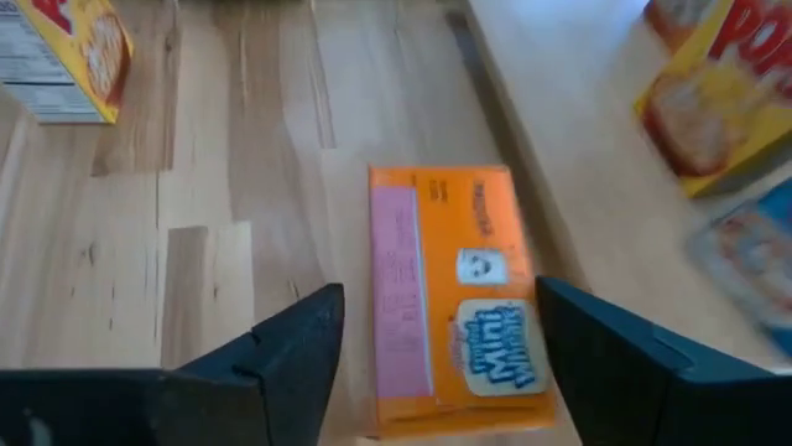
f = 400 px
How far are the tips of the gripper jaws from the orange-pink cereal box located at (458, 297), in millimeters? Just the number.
11
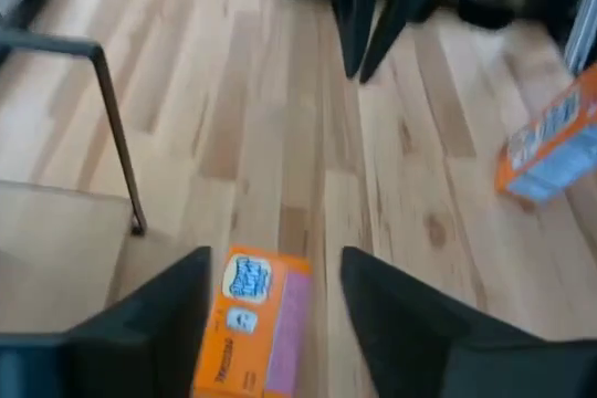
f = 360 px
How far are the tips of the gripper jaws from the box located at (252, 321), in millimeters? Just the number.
64
